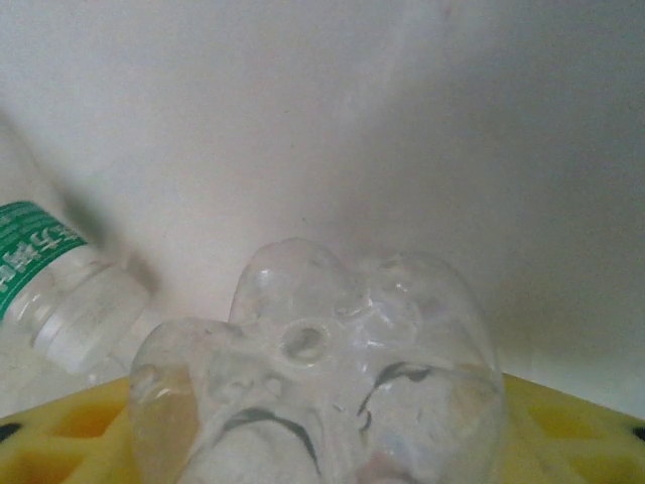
From the lens, the point at (397,156) is about 3.3 inches away.
The real-world distance between the point at (320,383) and the point at (48,62) is approximately 5.2 inches.
Of the point at (48,62) and the point at (320,383), the one sitting further away is the point at (48,62).
Looking at the point at (97,289) and the point at (524,23), the camera sits closer to the point at (524,23).
The point at (505,401) and the point at (524,23) are 2.5 inches apart.
The point at (612,45) sits 2.2 inches from the camera.
A string stretched from the point at (397,156) to the point at (612,45) would measure 1.5 inches.
